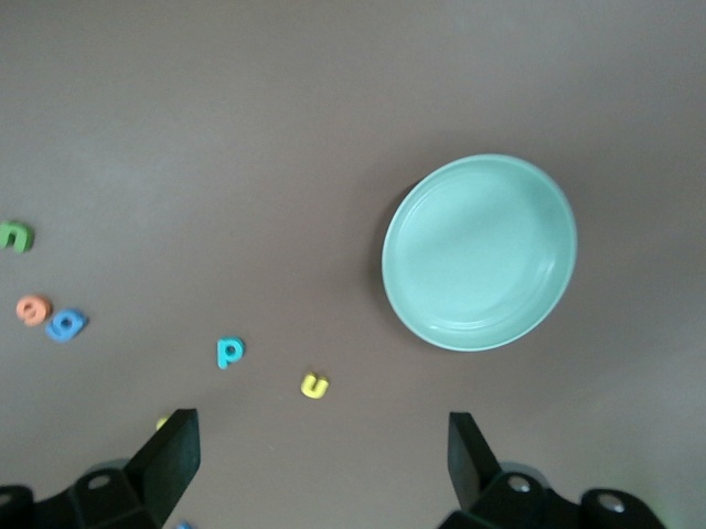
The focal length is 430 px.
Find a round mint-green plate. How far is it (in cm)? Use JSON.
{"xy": [479, 250], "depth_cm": 44.0}
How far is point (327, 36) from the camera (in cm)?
37.9
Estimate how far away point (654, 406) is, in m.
0.518
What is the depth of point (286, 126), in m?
0.394
